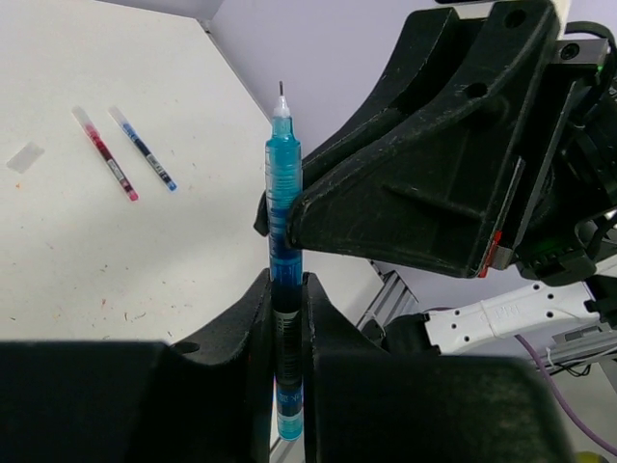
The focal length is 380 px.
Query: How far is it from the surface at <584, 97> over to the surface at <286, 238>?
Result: 173 millimetres
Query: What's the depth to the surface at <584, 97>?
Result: 180 millimetres
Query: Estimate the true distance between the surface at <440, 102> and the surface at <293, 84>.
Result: 750 millimetres
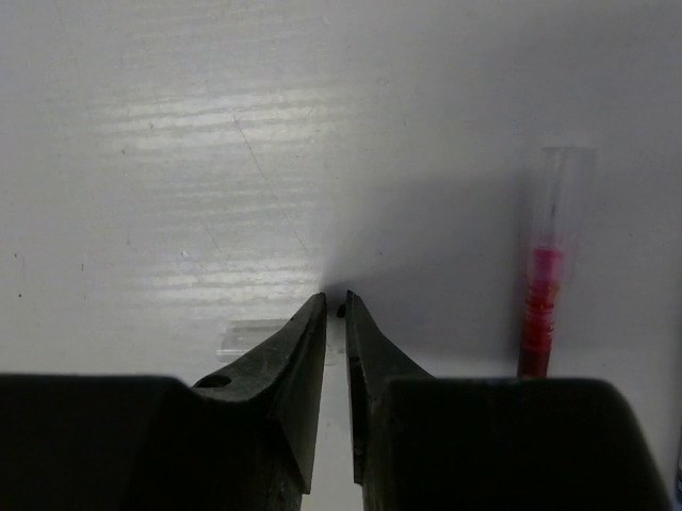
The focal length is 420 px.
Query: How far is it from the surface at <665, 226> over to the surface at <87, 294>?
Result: 201 millimetres
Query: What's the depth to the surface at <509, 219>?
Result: 132 millimetres
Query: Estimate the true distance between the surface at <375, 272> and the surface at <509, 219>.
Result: 46 millimetres
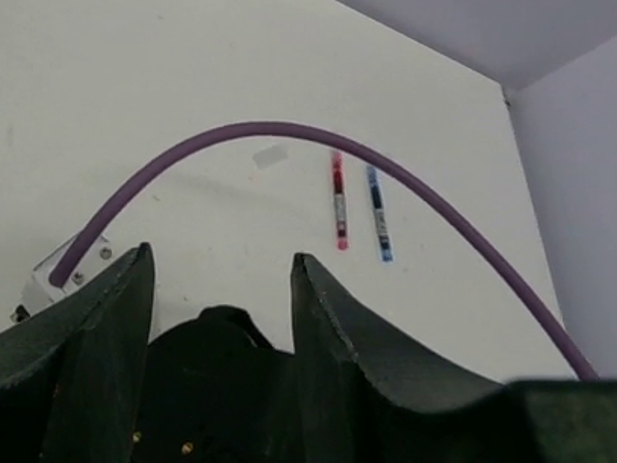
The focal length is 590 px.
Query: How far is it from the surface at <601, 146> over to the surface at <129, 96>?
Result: 707 millimetres
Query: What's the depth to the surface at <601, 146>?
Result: 903 millimetres
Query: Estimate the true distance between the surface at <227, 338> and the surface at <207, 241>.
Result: 307 millimetres
